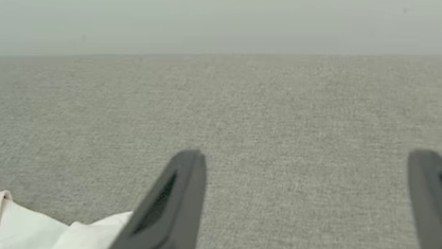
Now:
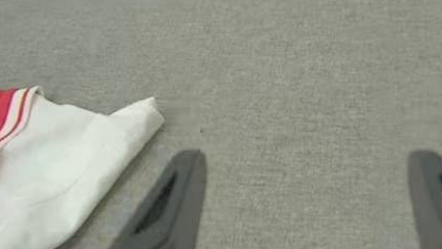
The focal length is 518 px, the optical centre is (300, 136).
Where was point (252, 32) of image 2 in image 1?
[232, 149]
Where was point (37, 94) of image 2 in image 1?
[8, 199]
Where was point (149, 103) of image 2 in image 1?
[127, 219]
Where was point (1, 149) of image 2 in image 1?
out of view
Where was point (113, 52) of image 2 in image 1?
[95, 162]
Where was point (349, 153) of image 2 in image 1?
out of view
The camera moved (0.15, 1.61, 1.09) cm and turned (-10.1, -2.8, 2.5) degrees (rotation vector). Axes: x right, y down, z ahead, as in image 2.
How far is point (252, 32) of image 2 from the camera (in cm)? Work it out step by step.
In image 1: (232, 149)
Lens distortion: small
Without the rotation = (232, 149) rotated by (10.1, 2.8, -2.5) degrees = (256, 60)
Disparity in y = 60 - 32 = 28 px
Pixels from centre = 60 - 136 = -76 px
Depth = (focal length · move down - pixels from centre · move ahead) / disparity = (518 · 1.61 - (-76) · 1.09) / 28 = (833.98 - (-82.84)) / 28 = 916.82 / 28 = 32.7 cm
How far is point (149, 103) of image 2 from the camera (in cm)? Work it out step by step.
In image 1: (127, 219)
Lens distortion: small
Without the rotation = (127, 219) rotated by (10.1, 2.8, -2.5) degrees = (159, 133)
Disparity in y = 133 - 103 = 30 px
Pixels from centre = 133 - 136 = -3 px
Depth = (focal length · move down - pixels from centre · move ahead) / disparity = (518 · 1.61 - (-3) · 1.09) / 30 = (833.98 - (-3.27)) / 30 = 837.25 / 30 = 27.9 cm
